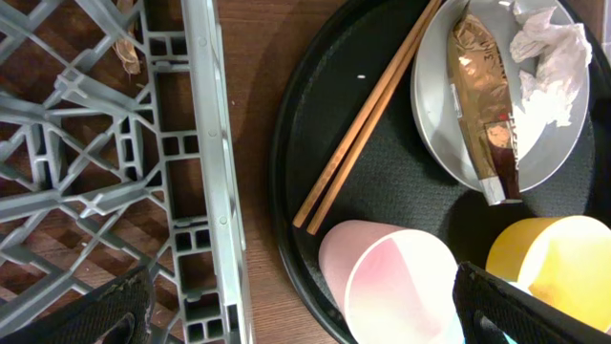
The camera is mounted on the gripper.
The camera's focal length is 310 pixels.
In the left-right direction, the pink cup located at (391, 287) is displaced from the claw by 0.058 m right.
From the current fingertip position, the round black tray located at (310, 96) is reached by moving 0.004 m right, 0.018 m up and 0.181 m forward.
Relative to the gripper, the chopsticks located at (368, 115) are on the right.
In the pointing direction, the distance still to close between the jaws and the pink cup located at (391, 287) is 0.083 m.
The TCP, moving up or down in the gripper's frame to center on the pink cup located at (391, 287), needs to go 0.088 m down.
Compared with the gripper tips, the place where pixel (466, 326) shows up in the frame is lower.
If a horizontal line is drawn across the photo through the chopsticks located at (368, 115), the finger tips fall below it.
